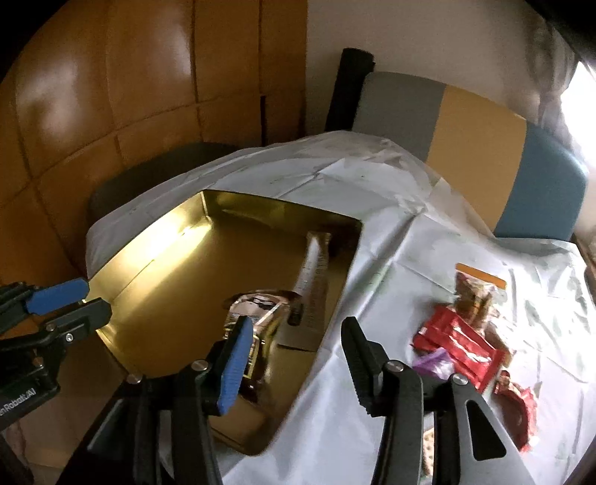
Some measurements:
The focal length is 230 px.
**Question:** What distance is the point at x=490, y=243 from the camera at? Report lengths in mm. Roughly is fine.
**Answer:** 612 mm

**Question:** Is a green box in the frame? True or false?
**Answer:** false

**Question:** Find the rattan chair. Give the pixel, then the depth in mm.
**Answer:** no rattan chair in view

**Question:** Length of the straight line joining the point at x=301, y=62 and the point at x=413, y=87? Report lengths in mm. Roughly is fine.
**Answer:** 783 mm

**Question:** Where in the image do you see a purple wrapper, and how far from the camera (in mm)?
**Answer:** x=434, y=364, 170 mm

**Question:** is there a long silver packet here
True or false?
**Answer:** true

**Question:** At which pixel can you see the shallow gold tray, and how far away, in mm?
**Answer:** x=178, y=284, 272 mm

**Question:** At which pixel can you see a brown snack packet, and how far away, in mm?
**Answer:** x=256, y=310, 208 mm

